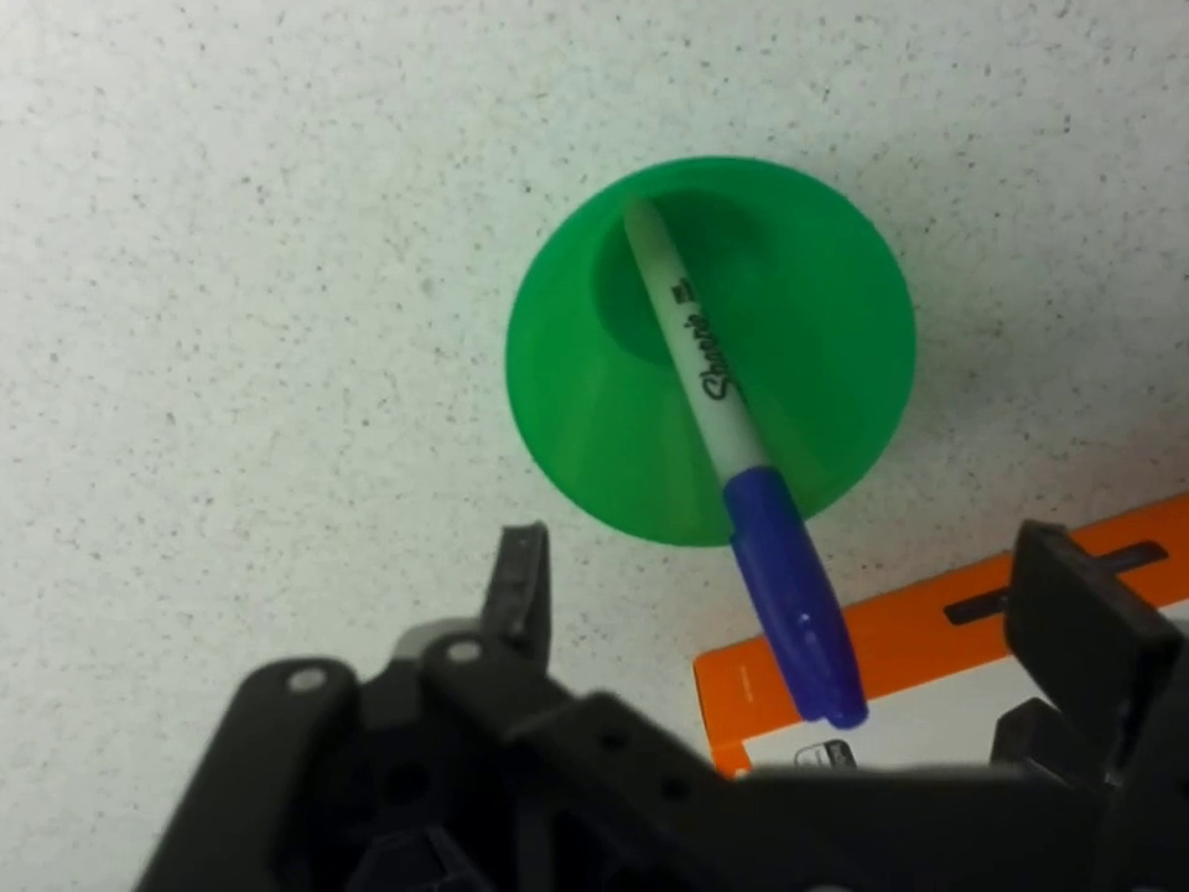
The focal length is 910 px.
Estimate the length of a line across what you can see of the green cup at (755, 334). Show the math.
True size ≈ 8.5 cm
Endpoints: (511, 410), (905, 288)
Apparent size = √((905 - 511)² + (410 - 288)²) = 412 px
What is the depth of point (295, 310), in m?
0.251
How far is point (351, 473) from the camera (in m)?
0.271
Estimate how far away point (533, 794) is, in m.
0.094
